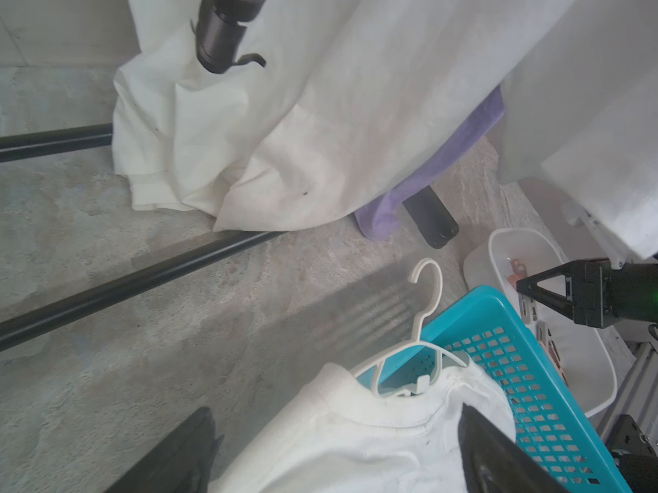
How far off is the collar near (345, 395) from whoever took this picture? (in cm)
~17.1 centimetres
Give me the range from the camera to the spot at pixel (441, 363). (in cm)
~23.5 centimetres
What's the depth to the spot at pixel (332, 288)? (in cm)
~33.6 centimetres
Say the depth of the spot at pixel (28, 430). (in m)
~0.203 metres
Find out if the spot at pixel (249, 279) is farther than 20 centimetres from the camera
yes
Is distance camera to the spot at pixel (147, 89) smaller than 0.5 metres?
yes
